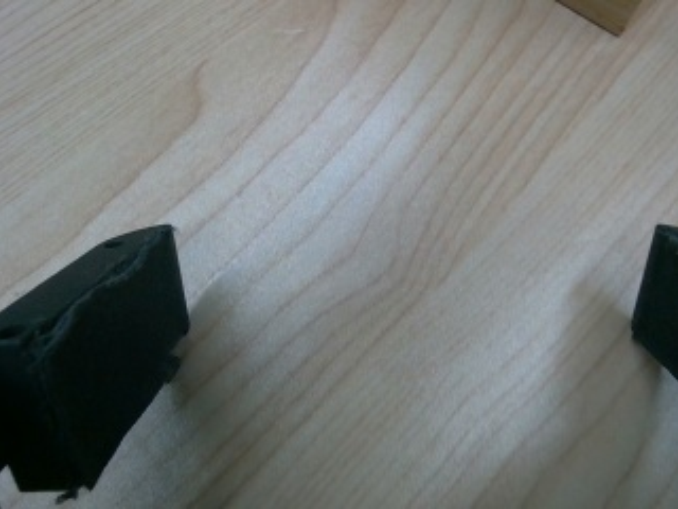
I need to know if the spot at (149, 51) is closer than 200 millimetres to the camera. yes
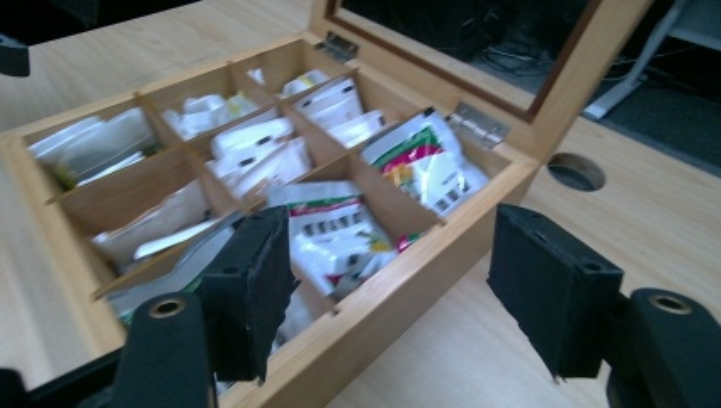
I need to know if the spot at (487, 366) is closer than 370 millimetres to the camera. yes
